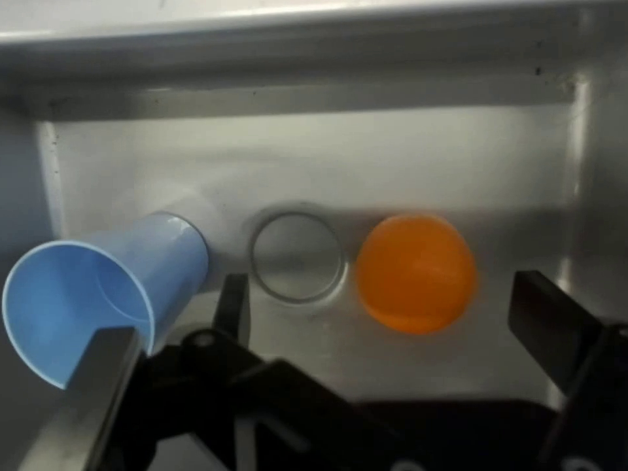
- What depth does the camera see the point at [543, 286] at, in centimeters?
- approximately 14.5 centimeters
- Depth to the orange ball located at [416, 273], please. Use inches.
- approximately 5.9 inches
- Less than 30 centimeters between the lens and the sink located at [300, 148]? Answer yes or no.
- yes
